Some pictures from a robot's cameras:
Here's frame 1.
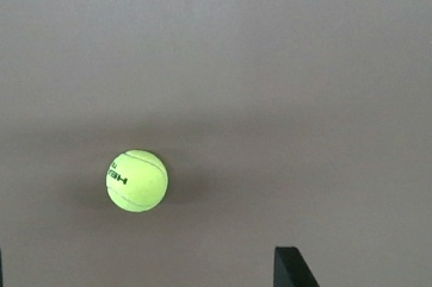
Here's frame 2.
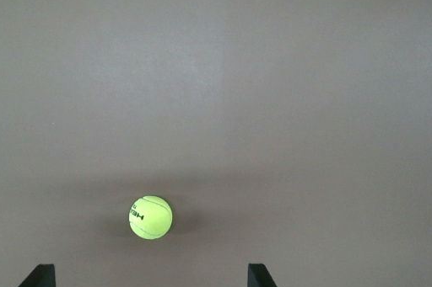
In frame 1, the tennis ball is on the left.
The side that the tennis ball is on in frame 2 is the left.
